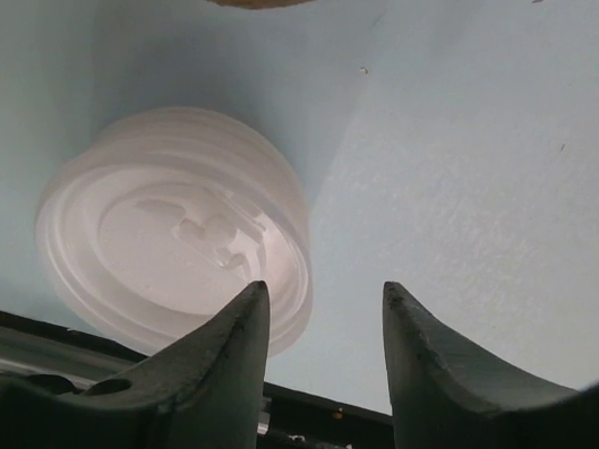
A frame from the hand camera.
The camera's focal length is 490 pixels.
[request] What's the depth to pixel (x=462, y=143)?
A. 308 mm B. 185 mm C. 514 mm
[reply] B.
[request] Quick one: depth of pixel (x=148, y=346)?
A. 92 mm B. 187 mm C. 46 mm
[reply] B.
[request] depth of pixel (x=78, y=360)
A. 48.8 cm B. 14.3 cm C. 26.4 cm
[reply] C.
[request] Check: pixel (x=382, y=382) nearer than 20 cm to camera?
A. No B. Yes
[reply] A.
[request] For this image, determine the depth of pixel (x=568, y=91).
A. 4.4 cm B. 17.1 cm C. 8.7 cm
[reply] B.
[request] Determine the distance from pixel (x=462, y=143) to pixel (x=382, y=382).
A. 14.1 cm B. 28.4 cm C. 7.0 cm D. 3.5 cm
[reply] A.
